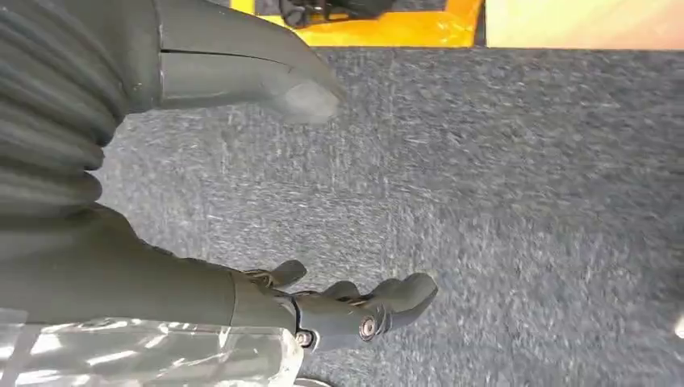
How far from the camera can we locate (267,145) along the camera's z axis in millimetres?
812

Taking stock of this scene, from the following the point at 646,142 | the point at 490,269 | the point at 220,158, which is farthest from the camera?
the point at 220,158

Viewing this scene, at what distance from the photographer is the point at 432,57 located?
2.084 ft

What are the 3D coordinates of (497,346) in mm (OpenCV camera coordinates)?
(330, 320, 739)

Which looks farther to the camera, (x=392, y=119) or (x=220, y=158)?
(x=220, y=158)

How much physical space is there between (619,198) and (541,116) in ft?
0.645

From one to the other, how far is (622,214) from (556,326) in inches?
9.86

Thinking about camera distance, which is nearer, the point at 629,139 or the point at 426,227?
the point at 629,139

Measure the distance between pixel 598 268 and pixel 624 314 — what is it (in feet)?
0.331

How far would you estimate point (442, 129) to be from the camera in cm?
66.5

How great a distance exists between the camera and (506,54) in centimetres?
59.5

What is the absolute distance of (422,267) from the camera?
75.5 cm

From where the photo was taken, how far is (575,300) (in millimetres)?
668

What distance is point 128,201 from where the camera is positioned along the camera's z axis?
3.420ft

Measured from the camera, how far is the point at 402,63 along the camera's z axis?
65.6 cm

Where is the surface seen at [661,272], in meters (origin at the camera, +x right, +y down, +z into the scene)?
(0.563, 0.134, 0.610)

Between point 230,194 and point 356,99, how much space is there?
16.30 inches

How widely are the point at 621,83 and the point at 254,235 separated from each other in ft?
2.653

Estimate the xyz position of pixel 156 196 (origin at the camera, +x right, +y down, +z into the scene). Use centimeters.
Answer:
(-53.1, 0.0, 99.5)

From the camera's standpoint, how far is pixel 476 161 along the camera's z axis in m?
0.660

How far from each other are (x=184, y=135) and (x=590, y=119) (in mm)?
882

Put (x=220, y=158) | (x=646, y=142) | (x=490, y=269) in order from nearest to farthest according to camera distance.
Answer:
(x=646, y=142)
(x=490, y=269)
(x=220, y=158)

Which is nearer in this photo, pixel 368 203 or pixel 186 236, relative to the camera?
pixel 368 203
